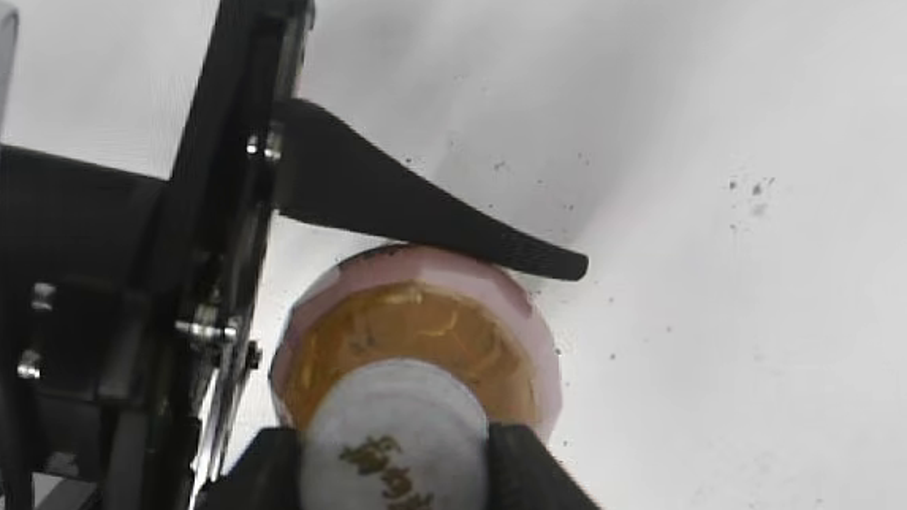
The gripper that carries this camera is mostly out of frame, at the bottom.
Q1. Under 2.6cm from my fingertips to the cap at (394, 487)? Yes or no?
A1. Yes.

